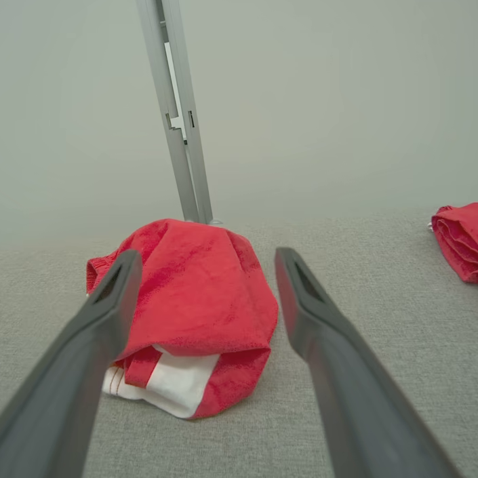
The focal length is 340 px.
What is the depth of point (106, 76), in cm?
73.6
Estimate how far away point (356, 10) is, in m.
0.60
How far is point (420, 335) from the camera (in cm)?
25.2
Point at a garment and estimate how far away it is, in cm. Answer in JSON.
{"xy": [188, 367], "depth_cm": 22.7}
